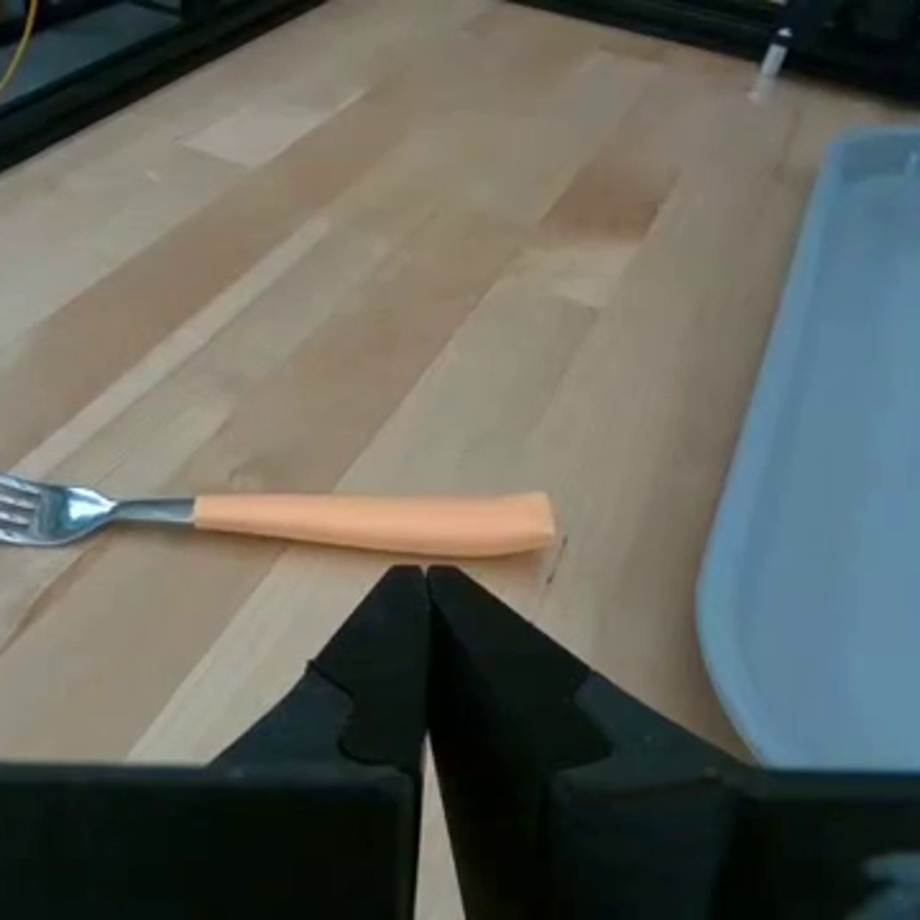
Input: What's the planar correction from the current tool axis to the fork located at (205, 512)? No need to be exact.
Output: 5 centimeters to the left and 4 centimeters down.
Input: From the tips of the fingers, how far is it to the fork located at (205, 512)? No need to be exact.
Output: Roughly 15 centimeters.
